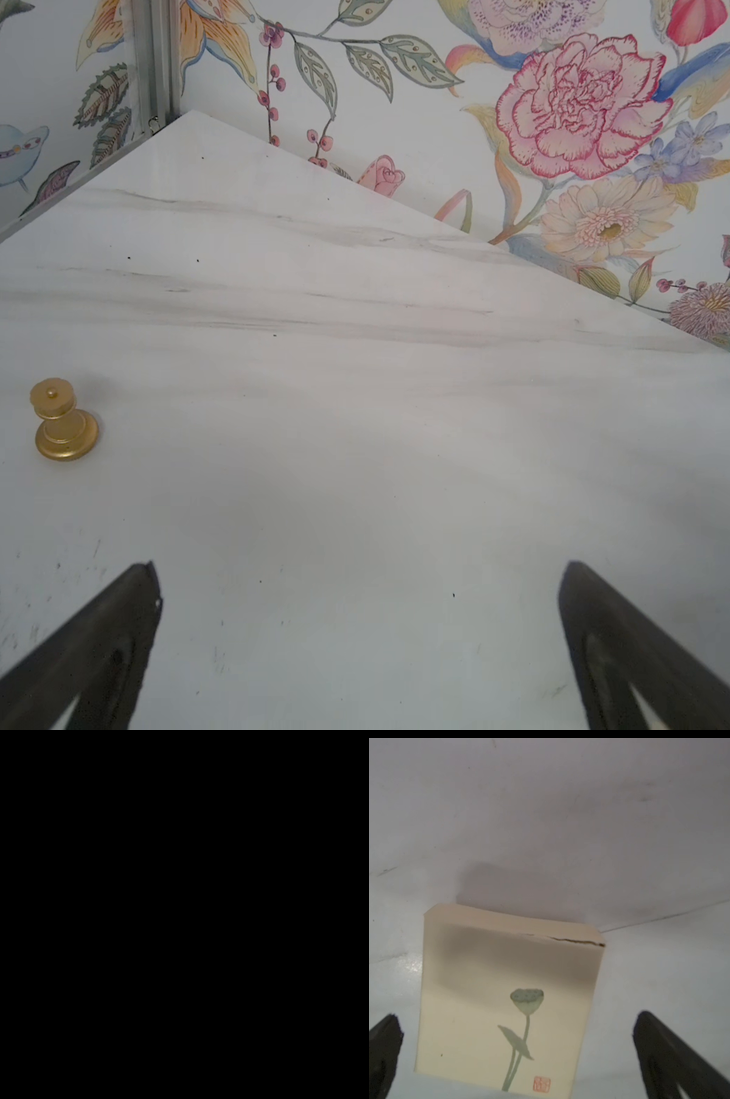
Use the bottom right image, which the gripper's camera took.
Figure out the distance from the fingertips to the lift-off lid jewelry box at column 505, row 1007. [cm] Answer in a sentence.

The straight-line distance between the gripper tips and the lift-off lid jewelry box at column 505, row 1007 is 2.3 cm.

